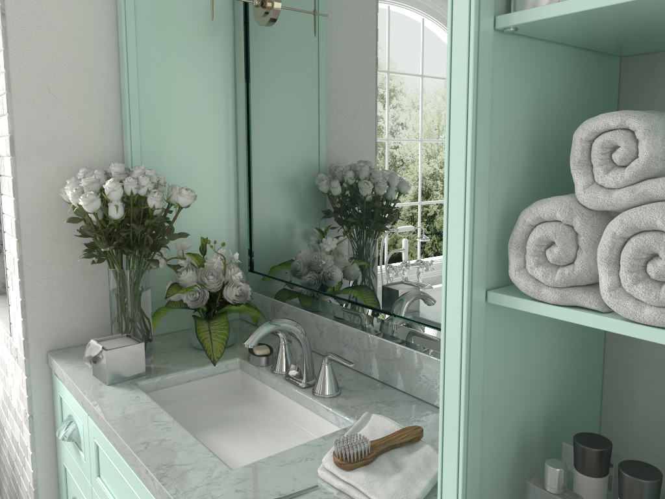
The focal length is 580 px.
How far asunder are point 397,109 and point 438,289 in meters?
0.50

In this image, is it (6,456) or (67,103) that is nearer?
(67,103)

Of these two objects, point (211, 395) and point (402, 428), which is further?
point (211, 395)

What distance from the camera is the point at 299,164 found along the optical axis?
1964 millimetres

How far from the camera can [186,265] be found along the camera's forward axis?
1.97 meters

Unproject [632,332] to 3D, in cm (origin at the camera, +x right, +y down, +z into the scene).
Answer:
(38, 14, 73)

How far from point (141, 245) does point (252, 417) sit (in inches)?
25.0

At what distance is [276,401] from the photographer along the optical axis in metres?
1.74

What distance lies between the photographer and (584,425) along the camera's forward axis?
3.76 ft

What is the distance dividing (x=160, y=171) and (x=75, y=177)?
362 millimetres

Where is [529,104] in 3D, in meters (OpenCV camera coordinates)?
(0.32, -0.20, 0.93)

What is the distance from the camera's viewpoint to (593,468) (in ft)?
2.95

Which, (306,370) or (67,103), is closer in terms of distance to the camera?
(306,370)

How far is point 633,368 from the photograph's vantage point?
1.12m

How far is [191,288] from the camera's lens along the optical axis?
1.88 m

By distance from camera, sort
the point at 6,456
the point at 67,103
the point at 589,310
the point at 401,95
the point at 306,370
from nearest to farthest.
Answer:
the point at 589,310, the point at 401,95, the point at 306,370, the point at 67,103, the point at 6,456

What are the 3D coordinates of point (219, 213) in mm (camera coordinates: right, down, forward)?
(-442, -46, 2258)

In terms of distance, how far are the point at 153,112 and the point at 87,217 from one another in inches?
18.3

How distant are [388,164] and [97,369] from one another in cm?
106

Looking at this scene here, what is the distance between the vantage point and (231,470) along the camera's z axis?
122 cm

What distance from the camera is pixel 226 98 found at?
2228 millimetres

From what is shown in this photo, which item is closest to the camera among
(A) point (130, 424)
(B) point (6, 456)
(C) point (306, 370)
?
(A) point (130, 424)

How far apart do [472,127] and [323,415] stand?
3.25ft
